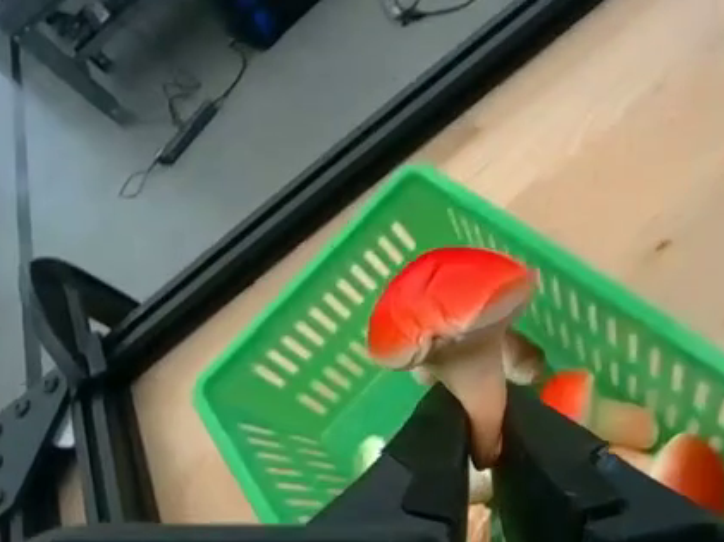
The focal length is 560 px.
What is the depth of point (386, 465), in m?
0.070
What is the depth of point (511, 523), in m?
0.084
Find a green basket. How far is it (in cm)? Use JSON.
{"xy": [296, 396], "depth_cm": 21.3}
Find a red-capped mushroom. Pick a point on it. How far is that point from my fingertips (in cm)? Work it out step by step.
Where the fingertips would meet: at (472, 412), depth ≈ 11.0 cm
Red-capped mushroom: at (453, 300), depth ≈ 9.0 cm
Ahead = object depth − fingertip depth = 9.0 − 11.0 = -2.0 cm
Right of the fingertips ≈ -0.5 cm
Down from the fingertips ≈ -2.1 cm
Straight-line distance = √(ahead² + right² + down²) = √((-2.0)² + (-0.5)² + (-2.1)²) = 2.9 cm
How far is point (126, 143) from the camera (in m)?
2.192
